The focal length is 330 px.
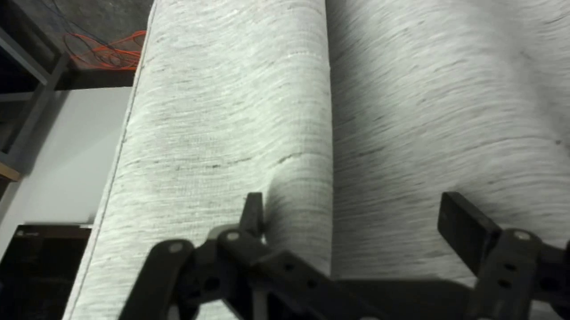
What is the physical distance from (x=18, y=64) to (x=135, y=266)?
2.098m

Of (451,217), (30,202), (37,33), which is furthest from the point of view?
(37,33)

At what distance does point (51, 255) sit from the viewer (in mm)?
1394

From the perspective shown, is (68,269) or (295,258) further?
(68,269)

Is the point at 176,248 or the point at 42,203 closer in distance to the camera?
the point at 176,248

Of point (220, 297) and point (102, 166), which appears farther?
point (102, 166)

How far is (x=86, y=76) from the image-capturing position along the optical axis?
6.509ft

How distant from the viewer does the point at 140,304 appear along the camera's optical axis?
84 mm

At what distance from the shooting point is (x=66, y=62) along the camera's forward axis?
1969 mm

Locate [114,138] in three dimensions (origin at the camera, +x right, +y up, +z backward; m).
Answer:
(-0.900, 0.122, -1.715)

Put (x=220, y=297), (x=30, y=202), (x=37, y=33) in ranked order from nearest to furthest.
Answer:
(x=220, y=297) < (x=30, y=202) < (x=37, y=33)

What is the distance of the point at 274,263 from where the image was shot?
0.093 meters

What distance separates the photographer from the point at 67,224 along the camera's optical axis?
1462mm

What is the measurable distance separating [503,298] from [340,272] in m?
0.094

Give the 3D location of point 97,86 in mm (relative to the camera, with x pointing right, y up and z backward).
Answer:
(-1110, 442, -1929)

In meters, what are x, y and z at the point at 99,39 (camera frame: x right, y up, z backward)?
(-1.052, 0.686, -1.842)

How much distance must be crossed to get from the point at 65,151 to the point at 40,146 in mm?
170

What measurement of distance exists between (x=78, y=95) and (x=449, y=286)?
2.251 meters

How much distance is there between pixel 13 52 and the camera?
162.5 cm

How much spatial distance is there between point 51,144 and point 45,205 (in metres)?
0.378

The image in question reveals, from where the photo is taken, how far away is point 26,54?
1701 millimetres

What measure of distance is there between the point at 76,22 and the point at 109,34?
0.543 feet

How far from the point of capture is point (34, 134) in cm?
178.5
